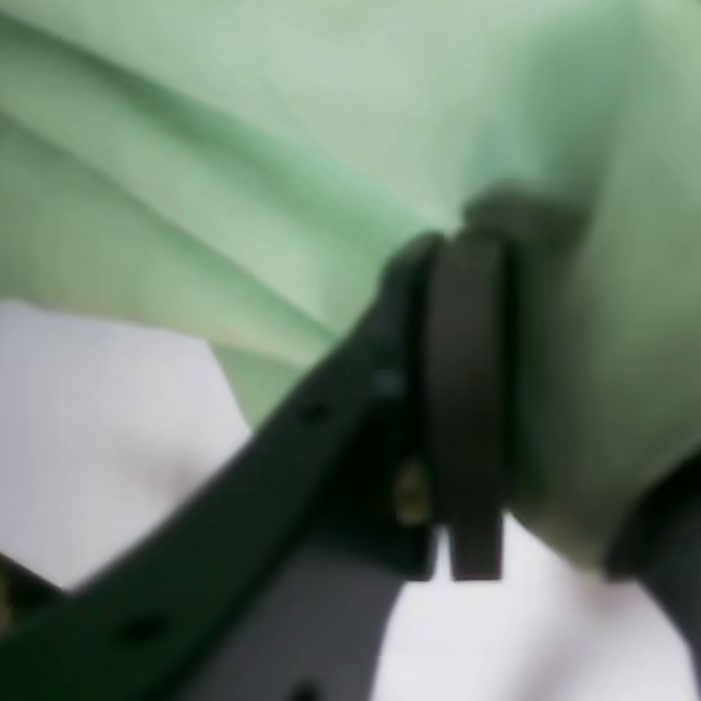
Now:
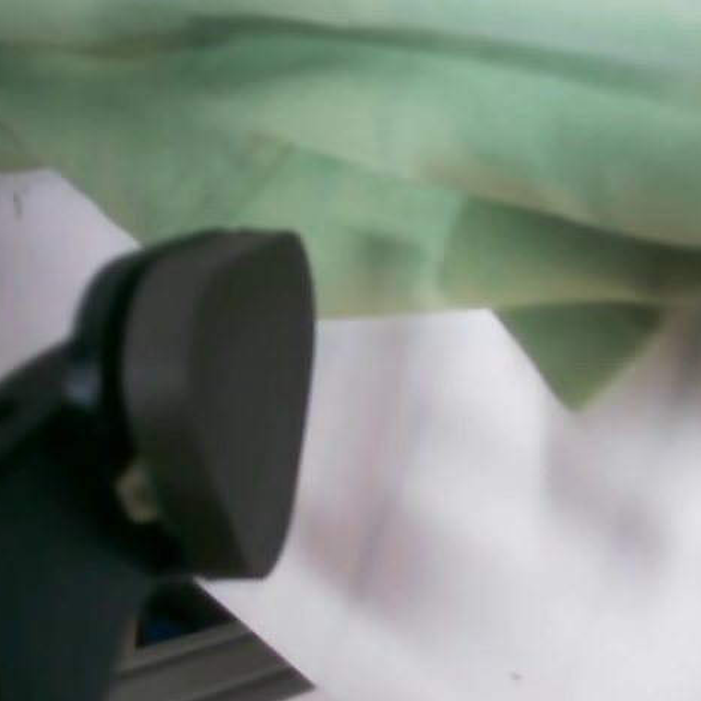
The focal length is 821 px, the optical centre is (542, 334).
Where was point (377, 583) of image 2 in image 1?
hidden
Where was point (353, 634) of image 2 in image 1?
hidden
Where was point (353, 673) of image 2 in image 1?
hidden
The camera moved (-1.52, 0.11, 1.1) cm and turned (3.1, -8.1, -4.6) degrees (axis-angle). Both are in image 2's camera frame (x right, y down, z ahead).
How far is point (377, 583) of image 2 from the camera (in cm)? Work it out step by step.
In image 1: hidden, so can't triangulate
Estimated depth ≈ 19.3 cm
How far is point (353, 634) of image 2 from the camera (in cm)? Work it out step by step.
In image 1: hidden, so can't triangulate
Estimated depth ≈ 19.8 cm
